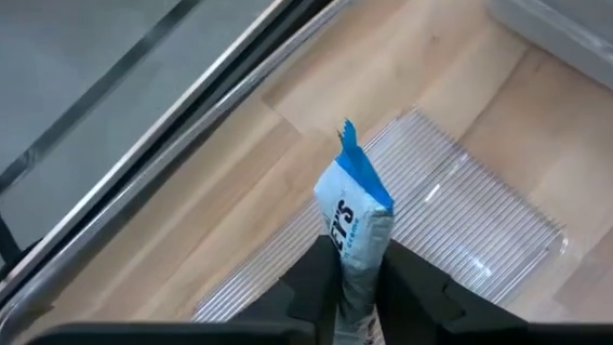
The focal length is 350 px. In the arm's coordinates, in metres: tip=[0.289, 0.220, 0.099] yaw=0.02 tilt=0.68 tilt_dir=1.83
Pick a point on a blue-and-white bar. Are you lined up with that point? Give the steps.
Blue-and-white bar: pixel (351, 216)
Where the gripper would land, going straight down: (355, 249)
Offset right in the picture ~ 0.001 m
Offset up in the picture ~ 0.004 m
Picture right, in the arm's axes = (cos(yaw), sin(yaw)) = (cos(0.02), sin(0.02)) = (1.000, 0.020)
Picture up, in the arm's axes = (-sin(yaw), cos(yaw)) = (-0.020, 1.000)
Move = offset right * picture right + offset up * picture up = 0.001 * (1.000, 0.020) + 0.004 * (-0.020, 1.000) = (0.001, 0.004) m
Goal = tip + move = (0.289, 0.220) + (0.001, 0.004) = (0.290, 0.224) m
Length of the move = sqrt(0.001**2 + 0.004**2) = 0.004 m
Lined up (within 0.02 m)? 0.004 < 0.02, so yes
